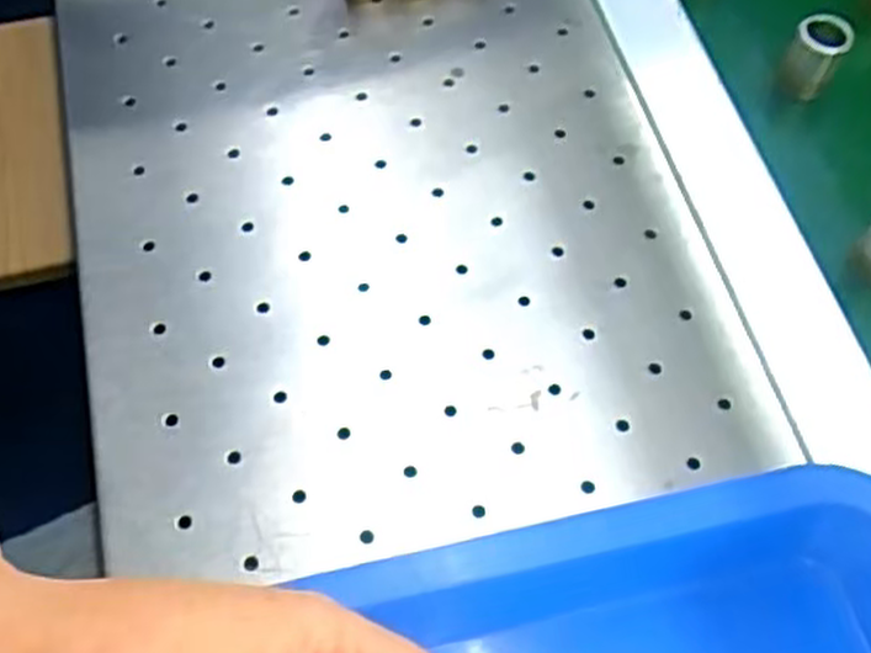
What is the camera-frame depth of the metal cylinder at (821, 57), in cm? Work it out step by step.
Edge pixels: (843, 17), (790, 97)
Actual span across the line of sight ≈ 4.3 cm
Apparent span = √((843 - 790)² + (97 - 17)²) = 96 px
Focal length ≈ 960 px
Distance from the camera = focal length × actual span / apparent span = 960 × 4.3 / 96 = 43.0 cm
